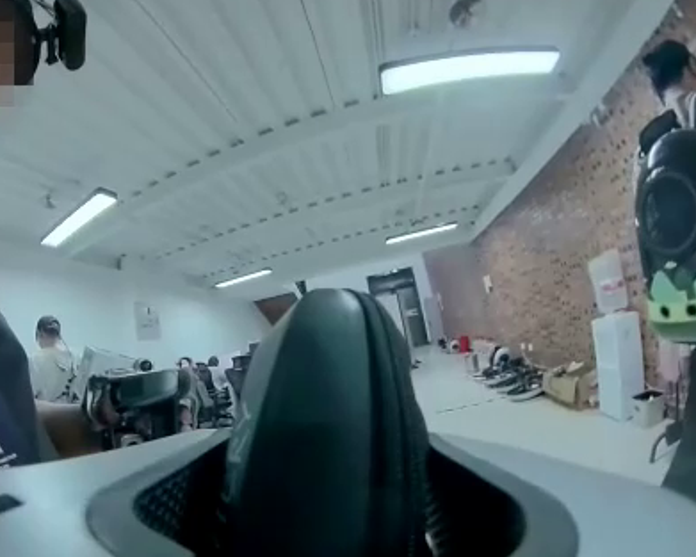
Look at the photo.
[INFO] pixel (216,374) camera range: 401 centimeters
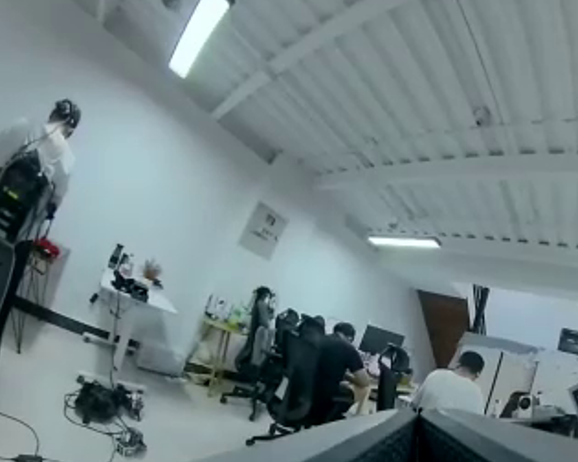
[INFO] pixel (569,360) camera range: 226 centimeters
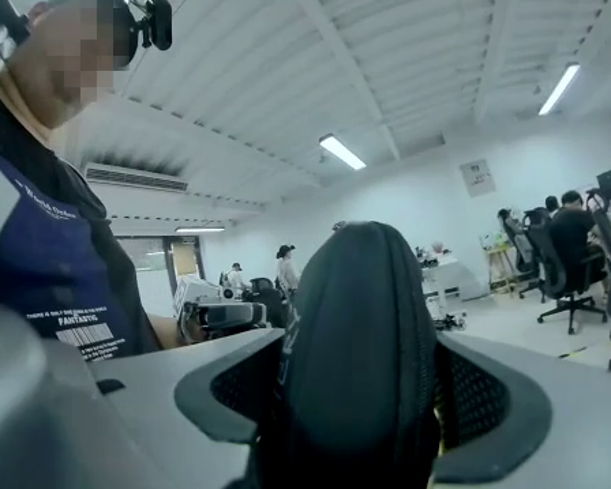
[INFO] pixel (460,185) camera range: 272 centimeters
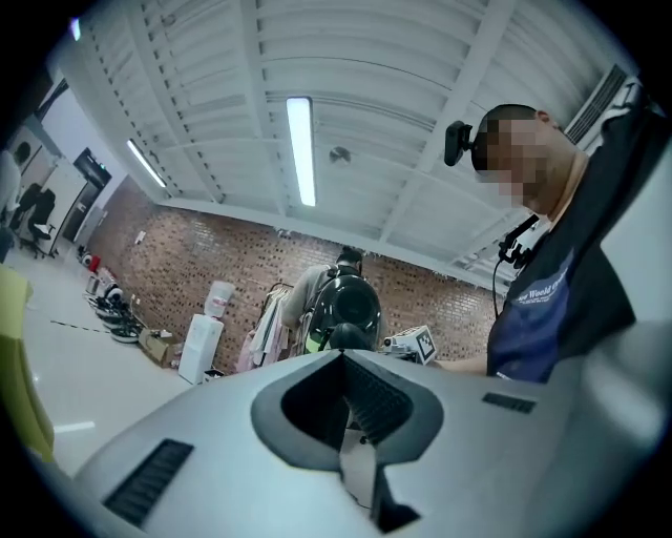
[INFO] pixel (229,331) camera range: 182 centimeters
